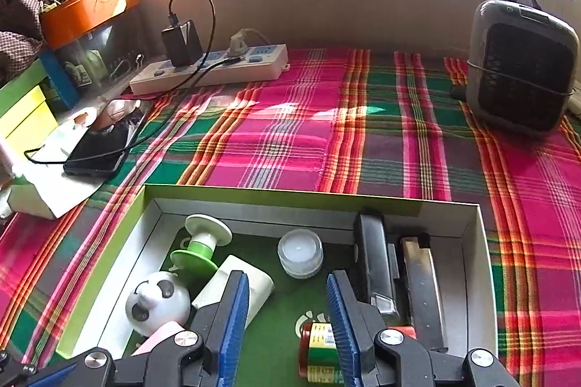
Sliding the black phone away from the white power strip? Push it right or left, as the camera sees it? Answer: left
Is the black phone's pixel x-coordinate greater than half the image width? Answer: no
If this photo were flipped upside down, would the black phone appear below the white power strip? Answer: no
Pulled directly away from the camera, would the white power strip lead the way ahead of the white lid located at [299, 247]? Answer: yes
